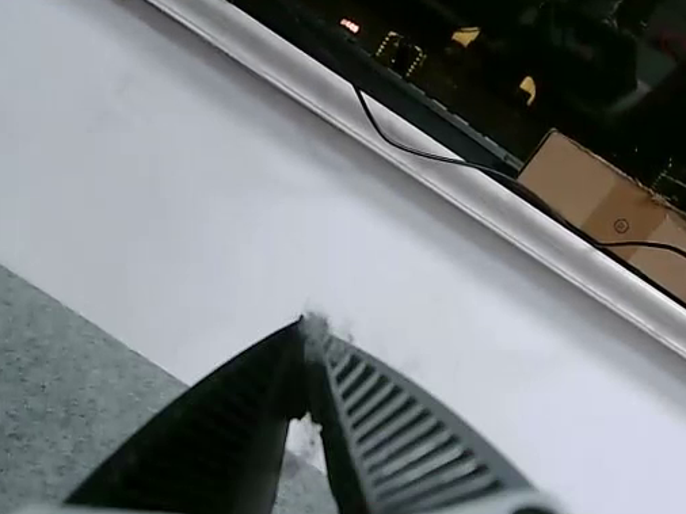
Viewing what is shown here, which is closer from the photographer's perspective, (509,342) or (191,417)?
(191,417)

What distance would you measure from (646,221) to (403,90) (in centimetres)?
20.8

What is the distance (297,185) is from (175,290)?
132 millimetres

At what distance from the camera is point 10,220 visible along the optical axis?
495 millimetres

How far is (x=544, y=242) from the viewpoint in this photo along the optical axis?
45.9 cm

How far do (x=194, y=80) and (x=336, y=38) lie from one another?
0.121m

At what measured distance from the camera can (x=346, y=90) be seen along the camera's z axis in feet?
1.504

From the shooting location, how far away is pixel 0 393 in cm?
36.6

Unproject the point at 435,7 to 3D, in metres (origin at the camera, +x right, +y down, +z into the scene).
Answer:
(0.082, -0.220, 0.534)

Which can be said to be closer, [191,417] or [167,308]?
[191,417]

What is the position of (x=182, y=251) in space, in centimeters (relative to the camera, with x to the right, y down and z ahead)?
(-12.9, -0.4, 49.2)

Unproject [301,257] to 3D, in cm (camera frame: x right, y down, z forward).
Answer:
(-3.3, 0.0, 48.7)

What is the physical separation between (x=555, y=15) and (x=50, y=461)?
51.4 cm

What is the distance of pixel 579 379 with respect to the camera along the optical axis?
19.31 inches

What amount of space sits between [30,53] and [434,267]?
358 millimetres

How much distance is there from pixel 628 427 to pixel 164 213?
1.340 ft

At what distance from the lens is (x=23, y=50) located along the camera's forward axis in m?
0.477

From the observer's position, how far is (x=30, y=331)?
440 mm

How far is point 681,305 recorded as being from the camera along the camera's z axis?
44.6cm

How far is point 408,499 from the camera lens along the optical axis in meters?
0.084

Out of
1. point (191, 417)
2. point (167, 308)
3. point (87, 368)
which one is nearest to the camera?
point (191, 417)

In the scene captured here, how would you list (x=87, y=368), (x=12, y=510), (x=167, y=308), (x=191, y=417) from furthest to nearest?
(x=167, y=308) → (x=87, y=368) → (x=12, y=510) → (x=191, y=417)

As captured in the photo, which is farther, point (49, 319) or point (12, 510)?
point (49, 319)
